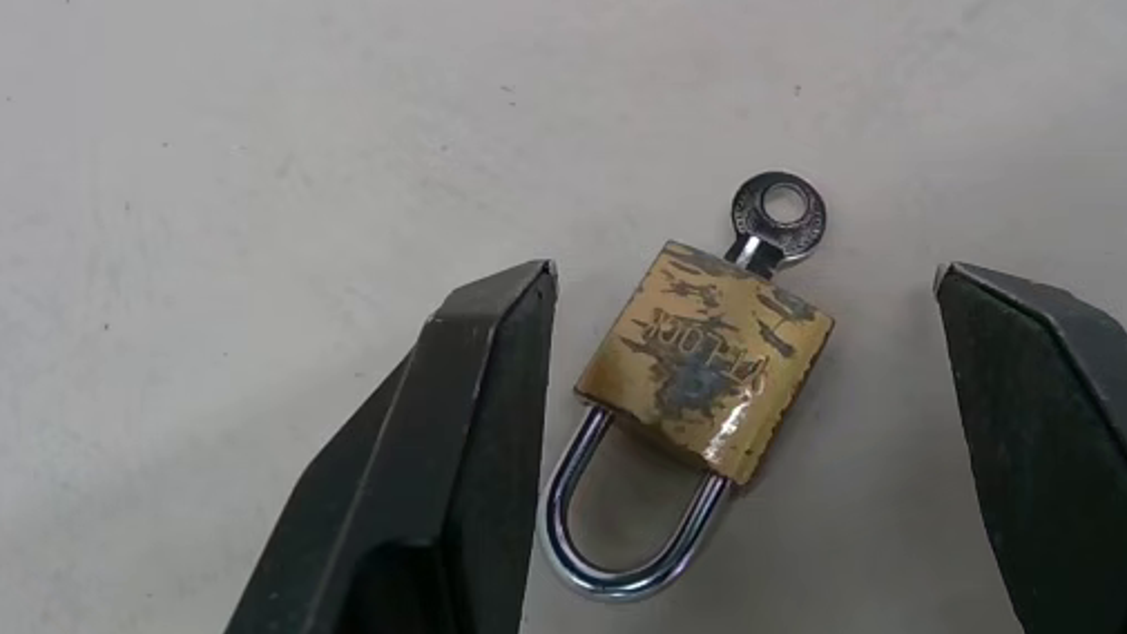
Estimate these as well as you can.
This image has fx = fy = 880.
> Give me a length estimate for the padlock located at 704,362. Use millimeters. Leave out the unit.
59
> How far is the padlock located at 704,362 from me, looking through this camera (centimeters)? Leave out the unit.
10.3
